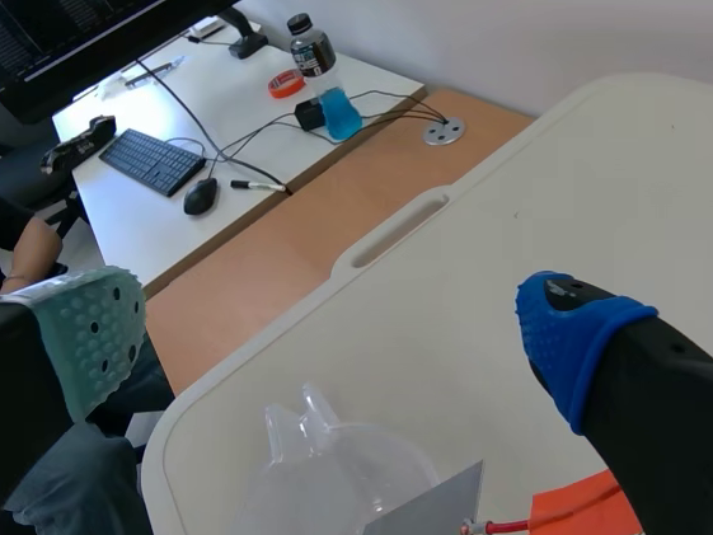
**What's the range from the camera to the point at column 426, row 174? I need it in centimeters.**
80.7

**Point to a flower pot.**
no flower pot visible

**Where in the image do you see a side desk, and how far from the camera (in centimeters)?**
column 206, row 141, 113.1 cm

